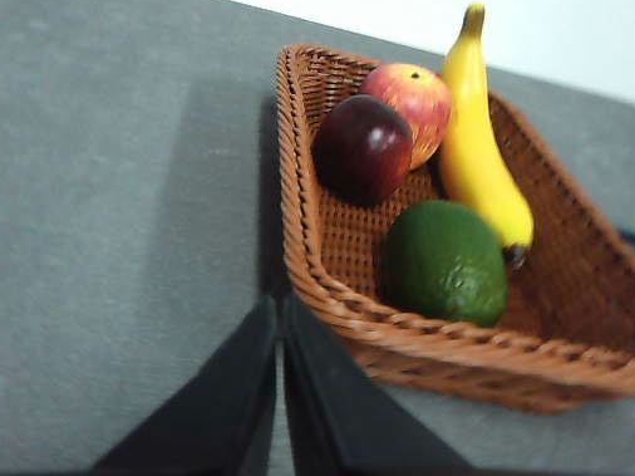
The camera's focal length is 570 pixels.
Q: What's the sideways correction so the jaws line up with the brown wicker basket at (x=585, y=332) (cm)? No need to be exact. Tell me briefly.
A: Estimate: 16 cm to the right.
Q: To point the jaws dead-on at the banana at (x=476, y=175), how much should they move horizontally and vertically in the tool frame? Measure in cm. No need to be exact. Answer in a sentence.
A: It's 13 cm to the right and 6 cm down.
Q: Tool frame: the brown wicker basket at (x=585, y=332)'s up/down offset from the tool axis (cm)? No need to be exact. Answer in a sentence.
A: Jog 11 cm down.
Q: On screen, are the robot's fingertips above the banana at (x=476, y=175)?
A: No.
